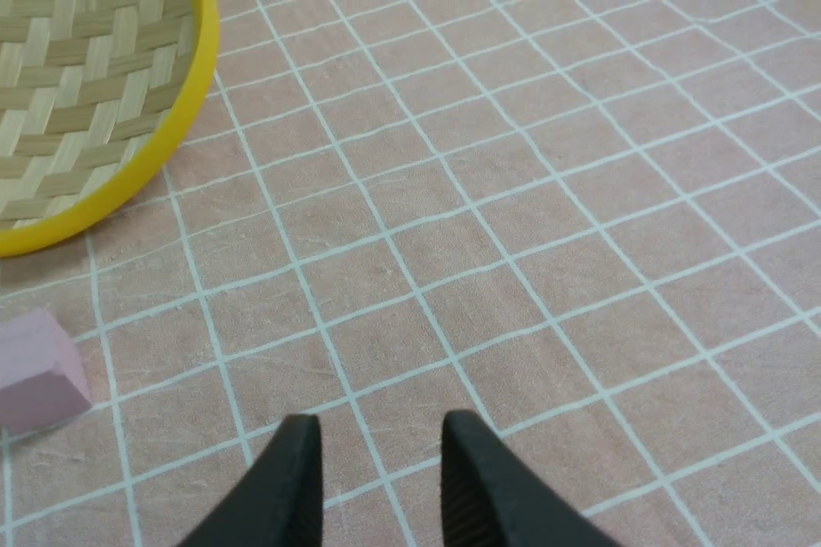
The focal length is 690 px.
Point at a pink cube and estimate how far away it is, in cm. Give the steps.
Location: (32, 393)
Opposite edges: (6, 322), (46, 426)
Size in pixels = sqrt((46 - 6)^2 + (426 - 322)^2) = 111 px
True size: about 4.7 cm
Distance from the camera = focal length * true size / size in pixels = 690 * 4.7 / 111 = 29.2 cm
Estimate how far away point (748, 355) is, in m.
0.28
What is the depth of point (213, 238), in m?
0.35
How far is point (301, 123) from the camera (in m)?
0.41
